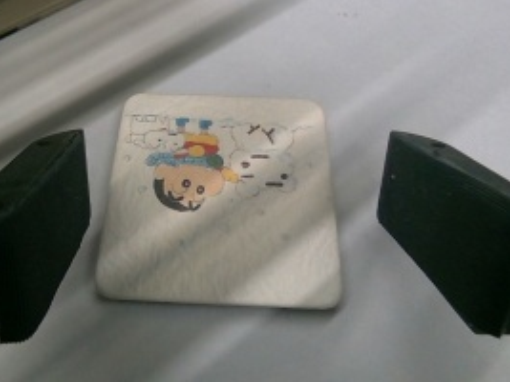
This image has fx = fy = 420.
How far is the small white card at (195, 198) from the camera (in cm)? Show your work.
Real size ≈ 5.7 cm
Opposite edges: (110, 195), (334, 205)
Size in the image = sqrt((334 - 110)^2 + (205 - 195)^2) = 224 px
Depth = focal length * real size / size in the image = 420 * 5.7 / 224 = 10.7 cm
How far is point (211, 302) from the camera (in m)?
0.10
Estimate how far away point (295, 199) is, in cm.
10.7
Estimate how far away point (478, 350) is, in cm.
9.3
